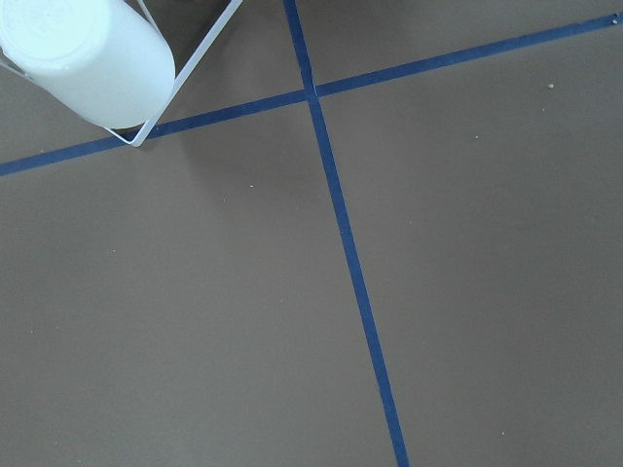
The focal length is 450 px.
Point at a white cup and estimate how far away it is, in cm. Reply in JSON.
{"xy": [91, 53], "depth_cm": 21.8}
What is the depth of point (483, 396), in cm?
38.3
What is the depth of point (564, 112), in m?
0.38
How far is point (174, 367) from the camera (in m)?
0.38
